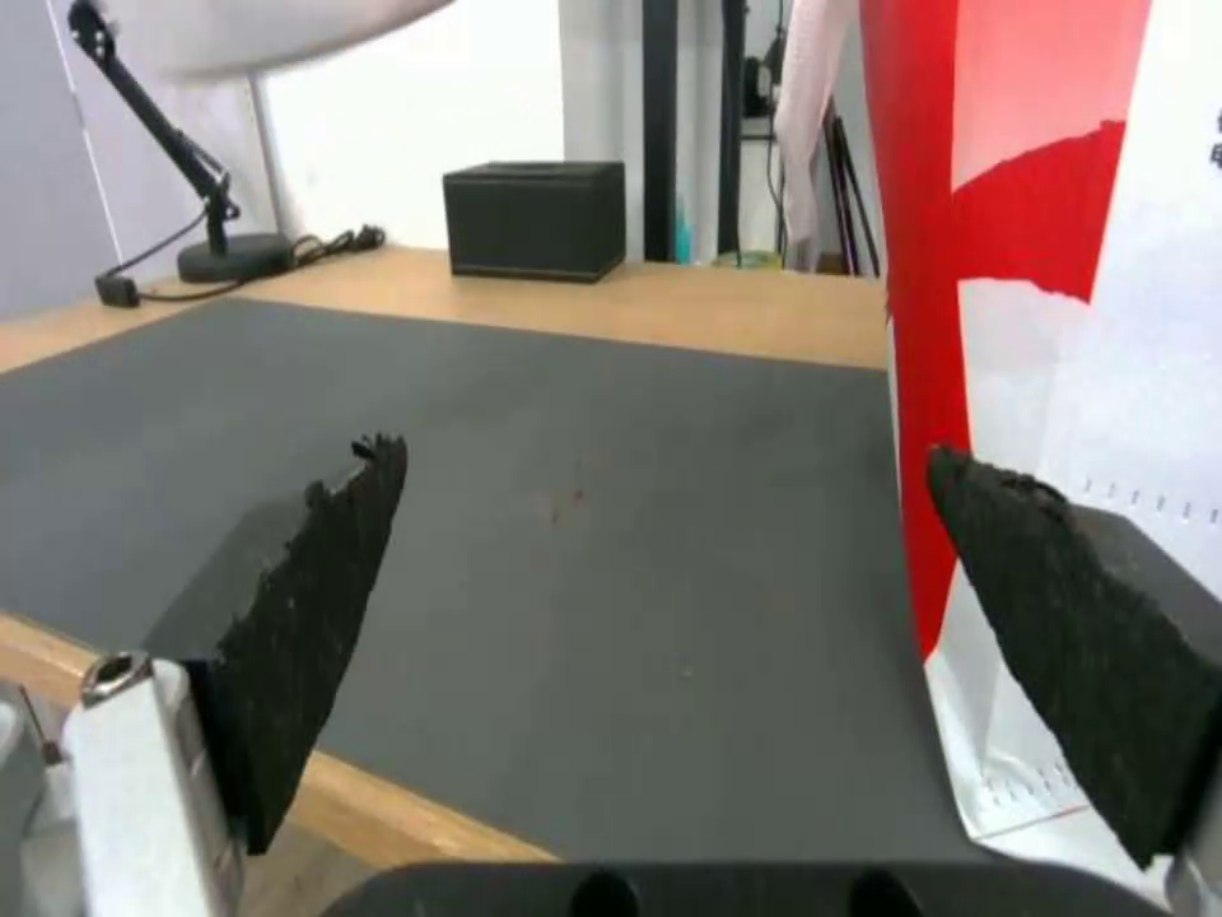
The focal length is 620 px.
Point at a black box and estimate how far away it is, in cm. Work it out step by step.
Location: (545, 220)
Endpoints: (447, 222), (625, 222)
Size in the image = 625 − 447 = 178 px
Actual size ≈ 22.8 cm
Depth = focal length × actual size ÷ size in the image = 620 × 22.8 ÷ 178 = 79.4 cm
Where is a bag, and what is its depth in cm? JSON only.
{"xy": [1050, 129], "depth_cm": 16.5}
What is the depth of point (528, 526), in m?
0.365
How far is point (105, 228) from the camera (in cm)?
112.3
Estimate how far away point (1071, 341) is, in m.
0.169
